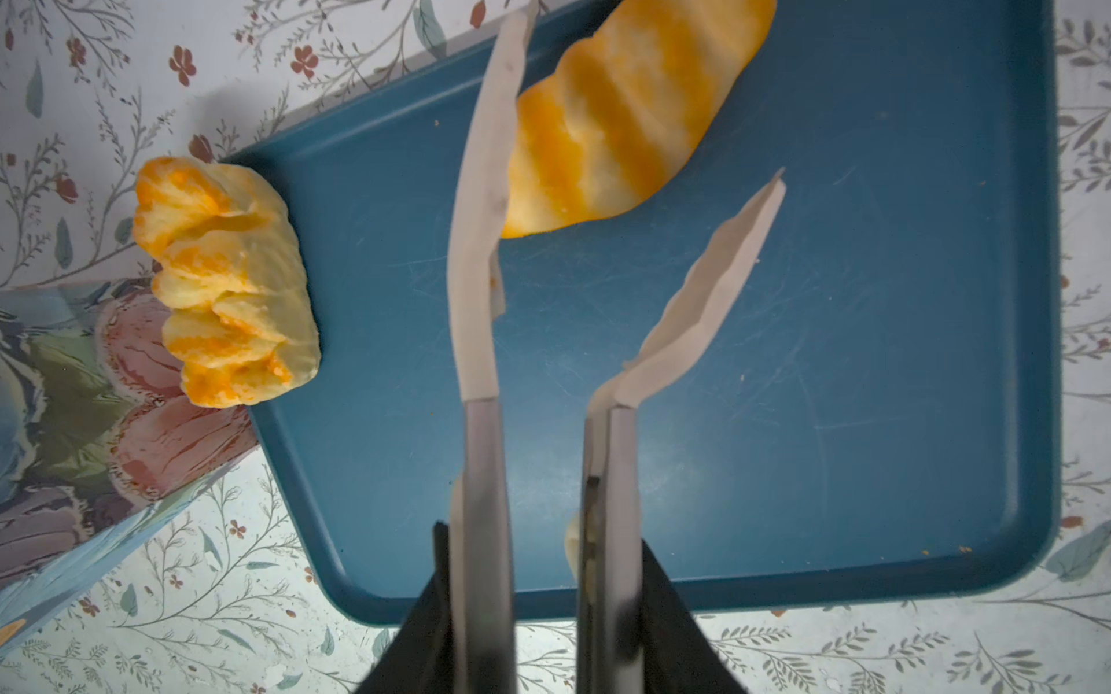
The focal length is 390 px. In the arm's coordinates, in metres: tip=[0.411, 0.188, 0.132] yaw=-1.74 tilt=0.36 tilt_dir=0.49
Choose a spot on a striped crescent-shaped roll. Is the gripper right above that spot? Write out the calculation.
Striped crescent-shaped roll: pixel (625, 120)
Where the gripper would land: (547, 559)
Error right in the picture ≈ 0.012 m
Error up in the picture ≈ 0.112 m
Picture right, in the arm's axes = (cos(yaw), sin(yaw)) = (cos(-1.74), sin(-1.74)) = (-0.168, -0.986)
Picture up, in the arm's axes = (-sin(yaw), cos(yaw)) = (0.986, -0.168)
Move = error right * picture right + error up * picture up = 0.012 * (-0.168, -0.986) + 0.112 * (0.986, -0.168) = (0.108, -0.031) m
New position = tip + move = (0.411, 0.188) + (0.108, -0.031) = (0.519, 0.157) m
Length of the move = sqrt(0.108^2 + (-0.031)^2) = 0.112 m
Lined up (within 0.02 m)? 0.112 >= 0.02, so no
